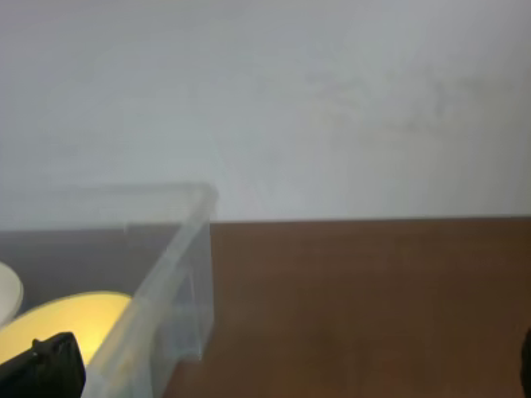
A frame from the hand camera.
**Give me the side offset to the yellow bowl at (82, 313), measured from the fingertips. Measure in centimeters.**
Left by 17.2 cm.

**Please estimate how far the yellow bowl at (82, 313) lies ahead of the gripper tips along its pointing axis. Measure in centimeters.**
Around 20.9 cm.

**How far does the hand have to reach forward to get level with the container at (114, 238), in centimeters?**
Around 30.6 cm.

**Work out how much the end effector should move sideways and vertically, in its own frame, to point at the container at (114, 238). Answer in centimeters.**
Left by 18.0 cm, then down by 14.9 cm.

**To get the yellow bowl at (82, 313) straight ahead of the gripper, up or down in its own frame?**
Down.

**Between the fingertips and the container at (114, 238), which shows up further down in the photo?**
The fingertips.

